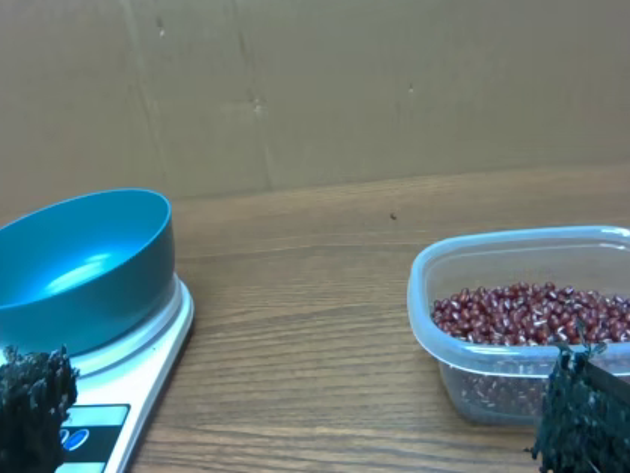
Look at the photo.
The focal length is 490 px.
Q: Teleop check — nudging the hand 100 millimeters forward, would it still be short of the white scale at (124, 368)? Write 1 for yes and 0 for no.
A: 1
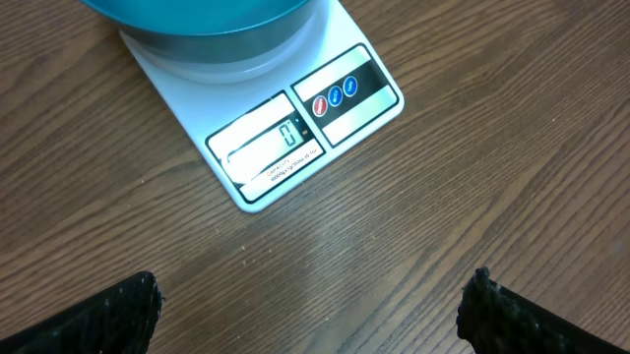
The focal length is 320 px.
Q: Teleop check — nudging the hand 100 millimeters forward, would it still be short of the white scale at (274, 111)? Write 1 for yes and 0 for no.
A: 1
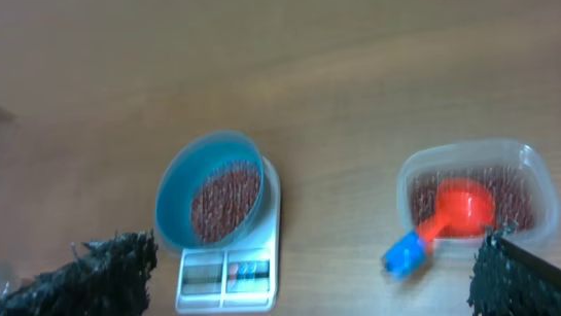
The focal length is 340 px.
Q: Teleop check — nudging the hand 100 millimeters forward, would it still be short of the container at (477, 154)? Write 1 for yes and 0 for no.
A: 1
